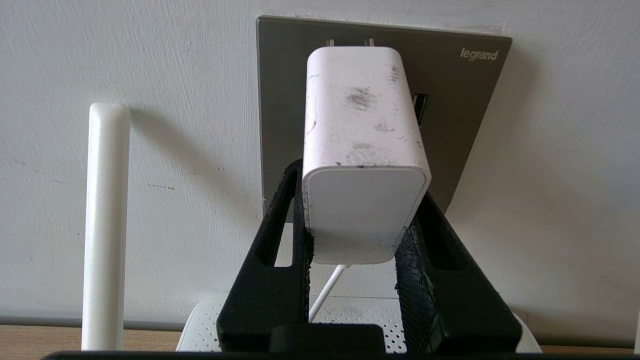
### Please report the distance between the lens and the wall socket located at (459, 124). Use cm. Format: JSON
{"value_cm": 12.7}

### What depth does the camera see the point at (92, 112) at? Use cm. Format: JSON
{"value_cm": 12.5}

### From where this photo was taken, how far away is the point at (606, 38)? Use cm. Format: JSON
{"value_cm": 11.6}

